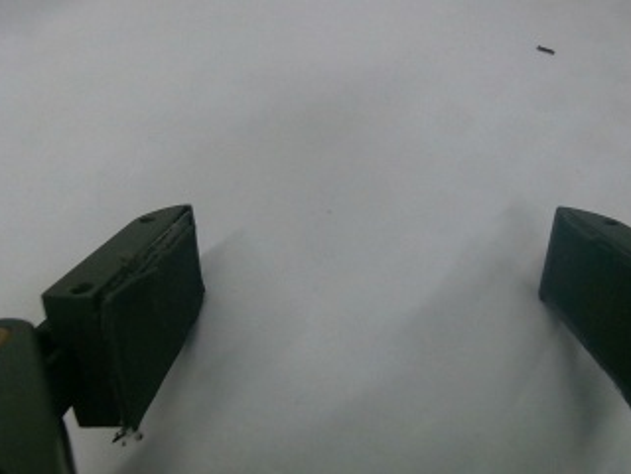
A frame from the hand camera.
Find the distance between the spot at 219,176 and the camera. About 114 mm
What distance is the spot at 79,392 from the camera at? About 63 mm
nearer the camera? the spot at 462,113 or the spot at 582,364 The spot at 582,364
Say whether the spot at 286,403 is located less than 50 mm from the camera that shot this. No
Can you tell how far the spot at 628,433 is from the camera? About 84 mm
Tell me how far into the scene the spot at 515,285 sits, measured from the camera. About 98 mm
